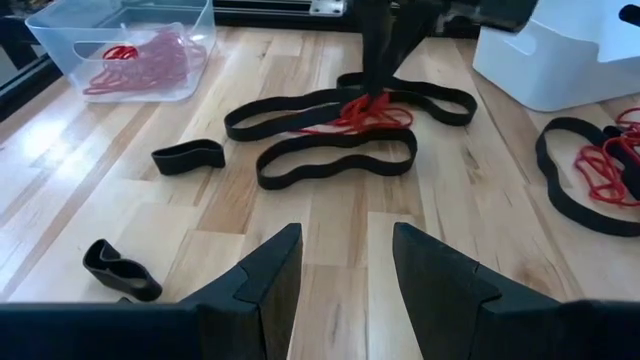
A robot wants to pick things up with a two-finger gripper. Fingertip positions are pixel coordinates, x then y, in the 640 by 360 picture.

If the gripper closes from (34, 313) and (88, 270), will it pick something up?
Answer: No

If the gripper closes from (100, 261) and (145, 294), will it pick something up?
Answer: No

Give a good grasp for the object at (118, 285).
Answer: [[93, 305], [151, 254]]

